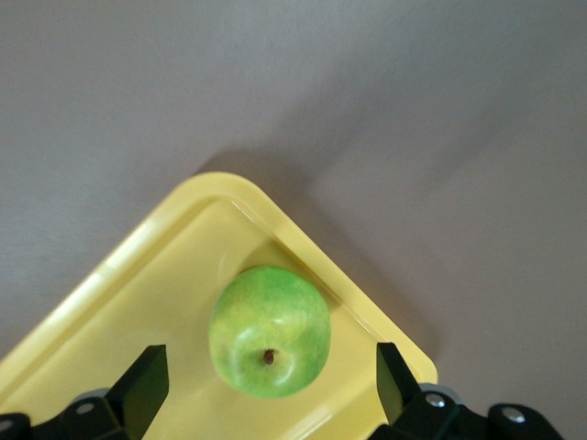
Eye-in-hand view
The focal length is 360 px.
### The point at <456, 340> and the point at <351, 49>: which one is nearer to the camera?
The point at <351, 49>.

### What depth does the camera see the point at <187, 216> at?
23.6 centimetres.

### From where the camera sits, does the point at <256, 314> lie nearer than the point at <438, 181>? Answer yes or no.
Yes.

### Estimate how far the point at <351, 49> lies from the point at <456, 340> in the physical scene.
25.8 centimetres.

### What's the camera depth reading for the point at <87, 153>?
23.0 centimetres.

